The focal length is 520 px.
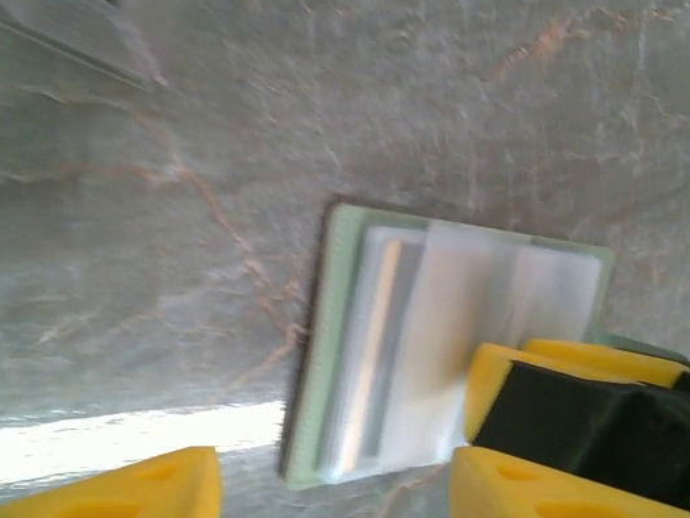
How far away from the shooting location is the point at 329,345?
0.599 feet

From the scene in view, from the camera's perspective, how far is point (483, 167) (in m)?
0.20

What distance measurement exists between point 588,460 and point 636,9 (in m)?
0.20

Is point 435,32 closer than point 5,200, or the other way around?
point 5,200

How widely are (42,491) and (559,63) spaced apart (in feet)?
0.78

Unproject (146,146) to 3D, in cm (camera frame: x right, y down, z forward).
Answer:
(-5.4, -3.1, 14.0)

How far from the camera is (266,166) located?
159 mm

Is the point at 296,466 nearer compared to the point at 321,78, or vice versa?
the point at 321,78

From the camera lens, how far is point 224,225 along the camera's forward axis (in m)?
0.16

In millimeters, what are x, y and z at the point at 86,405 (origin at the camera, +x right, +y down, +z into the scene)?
(-75, 42, 145)

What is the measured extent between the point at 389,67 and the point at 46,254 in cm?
12.0

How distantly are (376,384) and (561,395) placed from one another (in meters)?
0.06

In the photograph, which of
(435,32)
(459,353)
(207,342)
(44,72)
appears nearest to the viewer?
(44,72)

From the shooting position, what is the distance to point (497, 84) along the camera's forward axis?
0.658ft

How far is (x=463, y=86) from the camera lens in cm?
19.2

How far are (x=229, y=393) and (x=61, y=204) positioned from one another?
0.08 metres

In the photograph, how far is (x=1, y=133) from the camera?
0.402 feet

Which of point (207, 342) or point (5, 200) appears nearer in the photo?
point (5, 200)

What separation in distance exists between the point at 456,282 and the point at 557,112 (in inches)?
3.40

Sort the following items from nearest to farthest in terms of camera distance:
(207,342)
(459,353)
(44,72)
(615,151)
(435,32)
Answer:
(44,72), (207,342), (435,32), (459,353), (615,151)

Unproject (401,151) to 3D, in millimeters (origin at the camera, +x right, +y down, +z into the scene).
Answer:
(20, -38, 184)

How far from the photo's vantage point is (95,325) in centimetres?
14.2

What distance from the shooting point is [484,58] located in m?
0.20
